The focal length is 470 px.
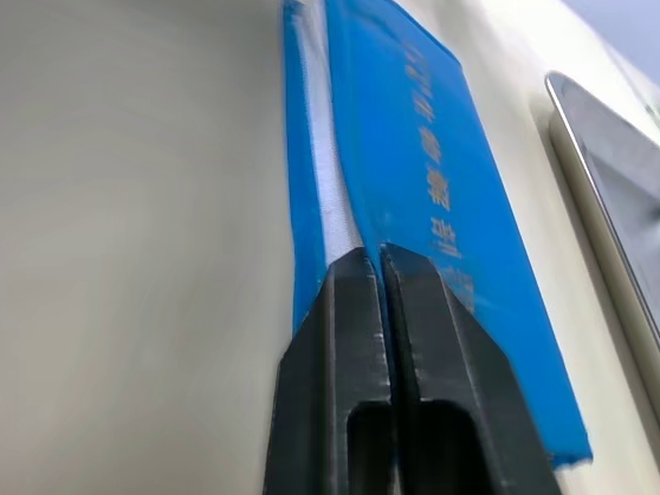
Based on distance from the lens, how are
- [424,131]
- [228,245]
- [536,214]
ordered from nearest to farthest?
[228,245], [424,131], [536,214]

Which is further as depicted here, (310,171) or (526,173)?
(526,173)

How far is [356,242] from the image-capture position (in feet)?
0.340

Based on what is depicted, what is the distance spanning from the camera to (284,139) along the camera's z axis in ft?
0.471

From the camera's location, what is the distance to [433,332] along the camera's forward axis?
6.7 centimetres

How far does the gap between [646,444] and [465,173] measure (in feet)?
0.400

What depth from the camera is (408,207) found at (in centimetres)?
12.2

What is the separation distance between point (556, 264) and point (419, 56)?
11.1cm

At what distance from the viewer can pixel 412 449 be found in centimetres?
6.3

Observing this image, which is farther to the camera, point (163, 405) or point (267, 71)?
point (267, 71)

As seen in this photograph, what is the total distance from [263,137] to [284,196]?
0.022 metres

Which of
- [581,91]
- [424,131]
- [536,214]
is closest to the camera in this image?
[424,131]

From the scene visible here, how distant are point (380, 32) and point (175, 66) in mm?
73

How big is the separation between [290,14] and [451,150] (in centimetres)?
9.0

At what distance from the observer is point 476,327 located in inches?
2.73

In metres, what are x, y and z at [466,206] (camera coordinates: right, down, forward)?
(0.043, -0.013, 0.145)

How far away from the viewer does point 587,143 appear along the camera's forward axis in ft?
1.007

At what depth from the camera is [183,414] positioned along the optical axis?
8.9 cm

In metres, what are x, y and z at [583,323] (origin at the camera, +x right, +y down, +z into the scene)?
(0.107, 0.032, 0.194)

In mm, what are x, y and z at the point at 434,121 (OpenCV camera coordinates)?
(36, -44, 158)

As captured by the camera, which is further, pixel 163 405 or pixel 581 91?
pixel 581 91

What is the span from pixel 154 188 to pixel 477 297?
3.43 inches

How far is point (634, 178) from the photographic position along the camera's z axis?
0.333 m
